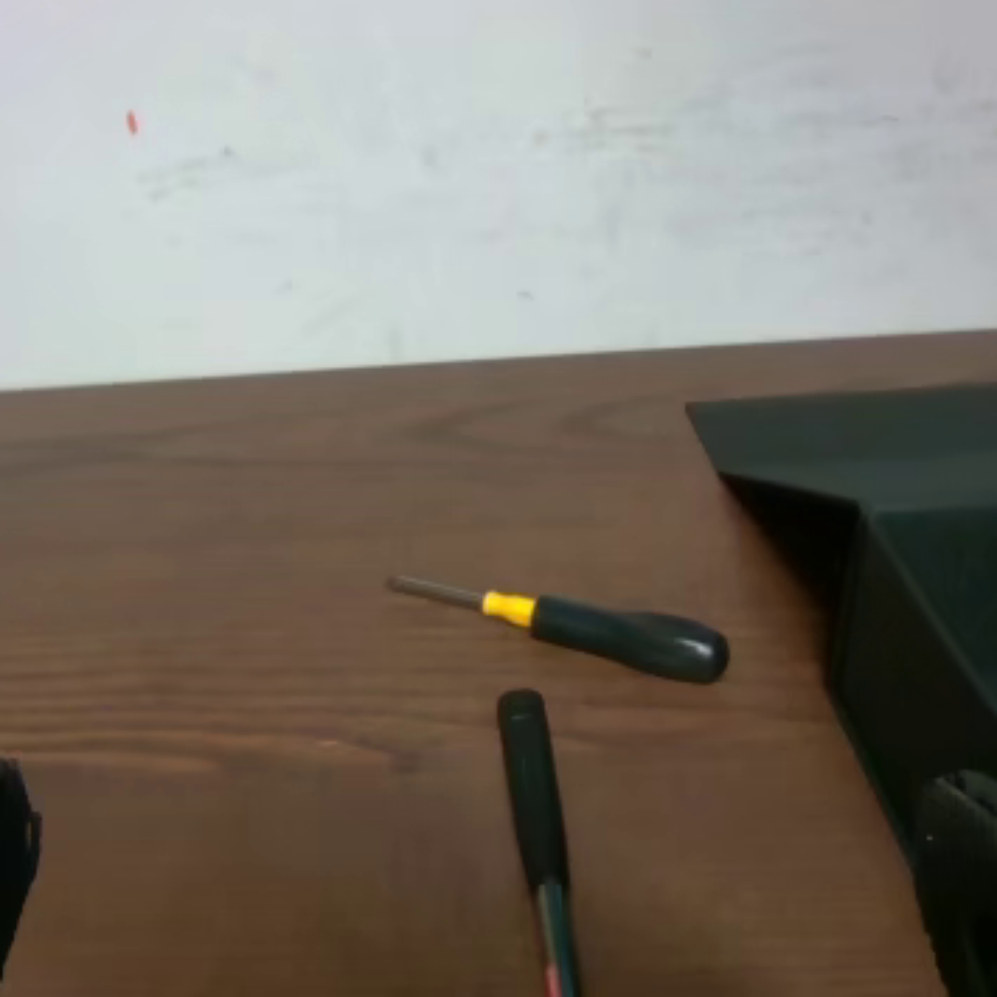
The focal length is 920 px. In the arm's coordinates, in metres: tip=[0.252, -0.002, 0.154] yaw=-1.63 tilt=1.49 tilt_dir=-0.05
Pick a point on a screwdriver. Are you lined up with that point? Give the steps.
Screwdriver: at (661, 644)
Going straight down, the gripper lands: below the image
Error right in the image ≈ 0.059 m
Error up in the image ≈ 0.203 m
Image right, in the arm's axes = (cos(yaw), sin(yaw)) = (cos(-1.63), sin(-1.63)) = (-0.059, -0.998)
Image up, in the arm's axes = (-sin(yaw), cos(yaw)) = (0.998, -0.059)
Move = error right × image right + error up × image up = 0.059 × (-0.059, -0.998) + 0.203 × (0.998, -0.059) = (0.199, -0.071) m
New position = tip + move = (0.252, -0.002) + (0.199, -0.071) = (0.451, -0.073) m
Distance to move = √(0.199² + (-0.071)²) = 0.211 m
Lined up (within 0.02 m)? 0.211 ≥ 0.02, so no
